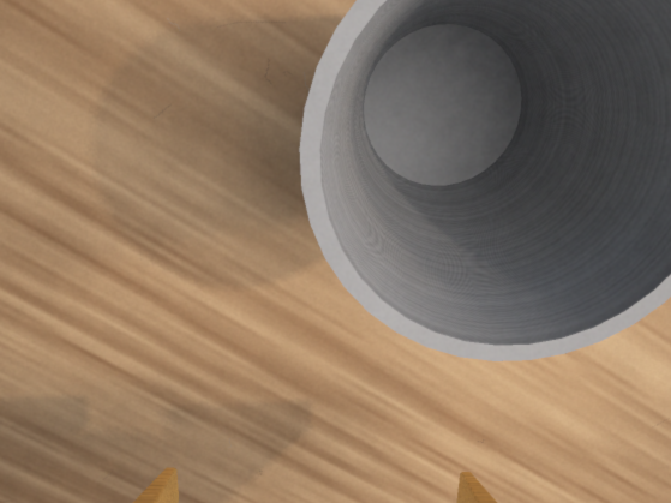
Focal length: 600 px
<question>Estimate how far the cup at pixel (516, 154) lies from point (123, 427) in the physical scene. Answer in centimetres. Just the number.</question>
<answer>14.8</answer>
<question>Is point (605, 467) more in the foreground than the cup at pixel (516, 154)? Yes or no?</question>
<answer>no</answer>
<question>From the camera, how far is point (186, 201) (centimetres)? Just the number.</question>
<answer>17.0</answer>
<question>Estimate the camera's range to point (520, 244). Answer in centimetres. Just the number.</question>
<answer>12.7</answer>
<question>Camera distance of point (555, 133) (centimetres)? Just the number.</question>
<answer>14.0</answer>
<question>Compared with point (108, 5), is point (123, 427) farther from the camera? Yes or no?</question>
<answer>yes</answer>
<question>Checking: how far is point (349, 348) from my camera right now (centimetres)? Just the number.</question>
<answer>18.6</answer>
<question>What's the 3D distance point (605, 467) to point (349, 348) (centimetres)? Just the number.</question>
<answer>9.7</answer>
